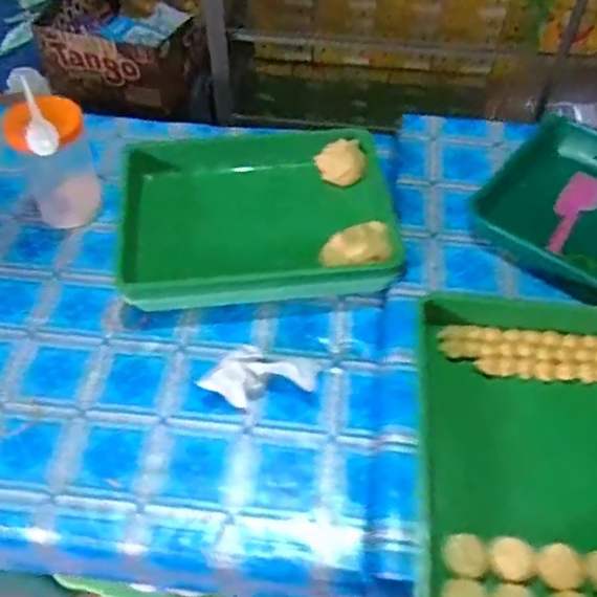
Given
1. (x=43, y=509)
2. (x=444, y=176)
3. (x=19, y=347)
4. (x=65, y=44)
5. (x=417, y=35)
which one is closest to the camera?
(x=43, y=509)

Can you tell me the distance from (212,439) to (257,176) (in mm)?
401

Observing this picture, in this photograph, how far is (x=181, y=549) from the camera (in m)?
0.642

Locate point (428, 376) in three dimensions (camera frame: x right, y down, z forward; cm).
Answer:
(14.2, 8.5, 68.5)

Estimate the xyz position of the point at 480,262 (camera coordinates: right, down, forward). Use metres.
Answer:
(0.228, -0.045, 0.792)

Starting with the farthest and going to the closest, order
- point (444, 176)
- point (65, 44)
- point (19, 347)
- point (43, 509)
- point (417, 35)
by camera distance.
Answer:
point (417, 35) → point (65, 44) → point (444, 176) → point (19, 347) → point (43, 509)

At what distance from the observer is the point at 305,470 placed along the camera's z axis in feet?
2.192

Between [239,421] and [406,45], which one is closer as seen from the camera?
[239,421]

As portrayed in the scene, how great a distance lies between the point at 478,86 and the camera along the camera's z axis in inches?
60.69

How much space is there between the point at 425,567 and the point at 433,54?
1312 mm

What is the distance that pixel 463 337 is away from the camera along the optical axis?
708mm

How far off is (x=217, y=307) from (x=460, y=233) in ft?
1.070

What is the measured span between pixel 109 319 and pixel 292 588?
38.0cm

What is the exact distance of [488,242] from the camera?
80.0cm

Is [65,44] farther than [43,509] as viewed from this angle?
Yes

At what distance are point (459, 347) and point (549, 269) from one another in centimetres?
16.2

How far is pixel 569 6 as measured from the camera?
1264 millimetres

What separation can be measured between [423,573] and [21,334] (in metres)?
0.544

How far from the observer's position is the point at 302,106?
169.5cm

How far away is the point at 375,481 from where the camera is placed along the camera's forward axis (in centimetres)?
64.6

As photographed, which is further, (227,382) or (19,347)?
(19,347)

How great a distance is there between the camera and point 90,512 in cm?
64.4

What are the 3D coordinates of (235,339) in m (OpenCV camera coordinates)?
(-0.079, 0.052, 0.788)
